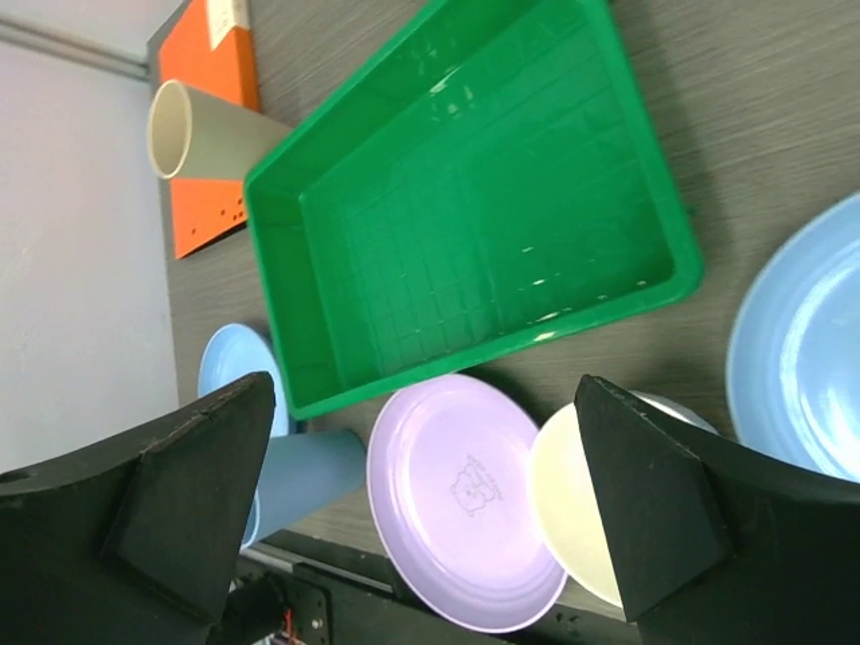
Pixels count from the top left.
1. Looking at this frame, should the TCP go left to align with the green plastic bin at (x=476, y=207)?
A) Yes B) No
B)
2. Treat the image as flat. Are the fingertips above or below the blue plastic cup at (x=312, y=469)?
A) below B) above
B)
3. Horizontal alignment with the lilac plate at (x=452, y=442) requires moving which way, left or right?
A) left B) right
B)
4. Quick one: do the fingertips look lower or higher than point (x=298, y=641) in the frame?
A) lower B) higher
B)
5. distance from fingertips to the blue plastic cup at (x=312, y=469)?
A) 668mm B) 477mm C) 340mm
C)
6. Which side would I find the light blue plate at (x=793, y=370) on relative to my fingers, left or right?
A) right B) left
A)
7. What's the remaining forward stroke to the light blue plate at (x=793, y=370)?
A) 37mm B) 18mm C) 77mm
C)
